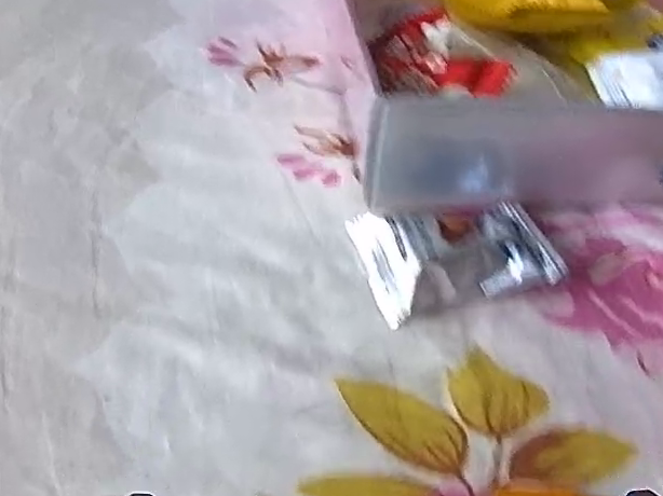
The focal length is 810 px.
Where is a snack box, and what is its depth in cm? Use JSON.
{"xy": [421, 149], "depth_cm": 25.6}
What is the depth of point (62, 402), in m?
0.215
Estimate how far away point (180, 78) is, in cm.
32.4
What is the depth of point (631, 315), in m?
0.260
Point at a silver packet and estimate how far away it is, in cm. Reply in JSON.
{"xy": [421, 266], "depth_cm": 24.5}
